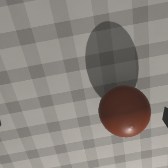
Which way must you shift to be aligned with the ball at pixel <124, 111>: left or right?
right
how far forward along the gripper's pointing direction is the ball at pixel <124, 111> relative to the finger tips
about 4.4 cm
